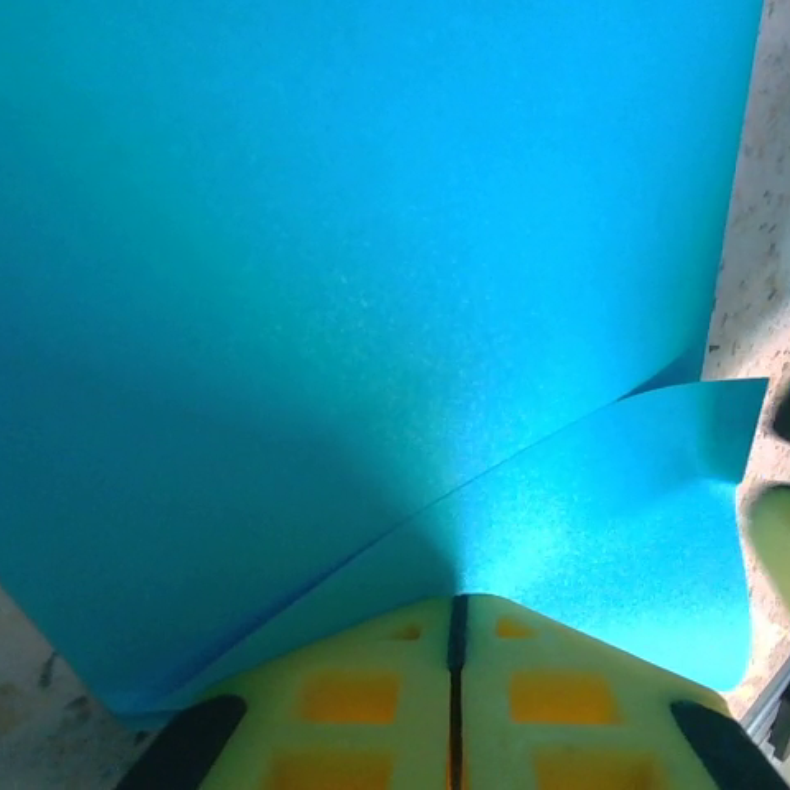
### I'm trying to aim at the paper at (x=329, y=247) — tell me the sideways and up/down shift. Give it in inches. Round it. Return JSON. Use signs: + is right and down.
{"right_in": 0, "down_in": -2}

### What is the distance between the camera and the paper at (x=329, y=247) in inches? Round it. Return JSON.
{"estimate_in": 2}

